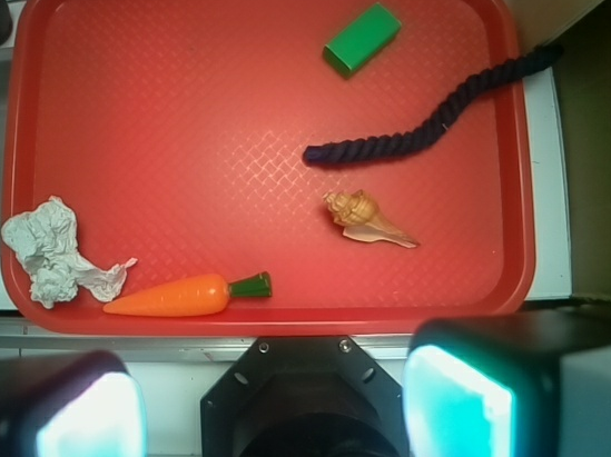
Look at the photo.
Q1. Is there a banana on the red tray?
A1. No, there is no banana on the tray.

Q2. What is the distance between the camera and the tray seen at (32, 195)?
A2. 27 centimeters

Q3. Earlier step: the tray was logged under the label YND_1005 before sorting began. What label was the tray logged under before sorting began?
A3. The tray was logged under the label YND_1005.

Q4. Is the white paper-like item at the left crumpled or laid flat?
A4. It is crumpled.

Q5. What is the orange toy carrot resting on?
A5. The carrot is resting on the red tray.

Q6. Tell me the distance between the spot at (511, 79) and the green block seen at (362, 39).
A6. 12 centimeters

